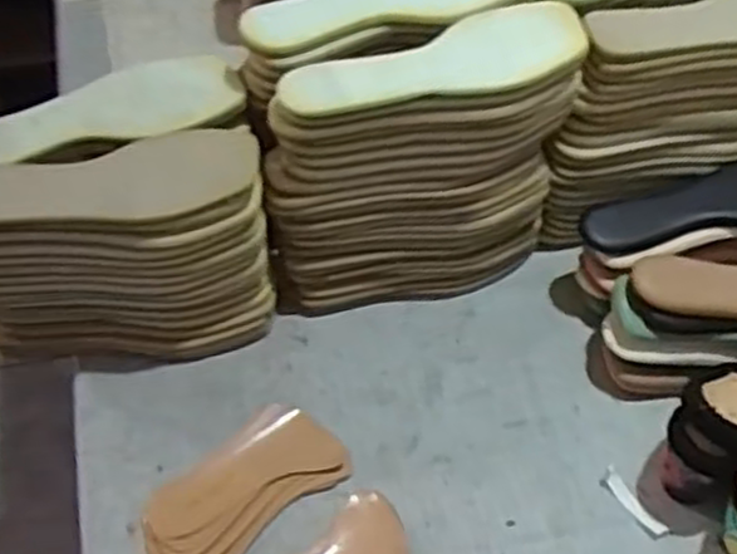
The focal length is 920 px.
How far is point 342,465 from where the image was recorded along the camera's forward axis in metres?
0.730

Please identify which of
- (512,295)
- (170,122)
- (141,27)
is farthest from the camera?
(141,27)

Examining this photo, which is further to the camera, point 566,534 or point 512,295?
point 512,295

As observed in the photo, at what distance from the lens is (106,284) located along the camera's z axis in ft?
2.316

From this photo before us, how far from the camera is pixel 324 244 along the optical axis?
30.73 inches

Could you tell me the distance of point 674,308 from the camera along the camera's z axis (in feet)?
2.497

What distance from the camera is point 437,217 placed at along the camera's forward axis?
0.785 metres

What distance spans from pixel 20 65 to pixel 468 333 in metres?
1.240

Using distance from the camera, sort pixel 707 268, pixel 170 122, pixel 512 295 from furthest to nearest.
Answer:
pixel 512 295 > pixel 707 268 > pixel 170 122

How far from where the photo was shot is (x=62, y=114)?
2.320ft

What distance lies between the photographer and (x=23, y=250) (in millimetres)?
663

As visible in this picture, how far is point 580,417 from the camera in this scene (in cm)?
78.4

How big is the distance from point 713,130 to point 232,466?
0.511 m

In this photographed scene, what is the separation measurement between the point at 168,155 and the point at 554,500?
409mm

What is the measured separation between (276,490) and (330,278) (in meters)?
0.196

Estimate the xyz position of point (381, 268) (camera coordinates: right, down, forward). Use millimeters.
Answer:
(11, -8, 818)

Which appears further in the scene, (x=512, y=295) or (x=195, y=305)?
(x=512, y=295)

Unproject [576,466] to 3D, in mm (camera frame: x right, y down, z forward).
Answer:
(171, 156, 760)

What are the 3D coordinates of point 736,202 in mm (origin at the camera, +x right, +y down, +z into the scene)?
(318, -64, 806)

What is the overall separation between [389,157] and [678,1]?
0.308 m

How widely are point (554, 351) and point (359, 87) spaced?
30.8 cm

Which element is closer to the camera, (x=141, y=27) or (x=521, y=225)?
(x=521, y=225)

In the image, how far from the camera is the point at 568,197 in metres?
0.859
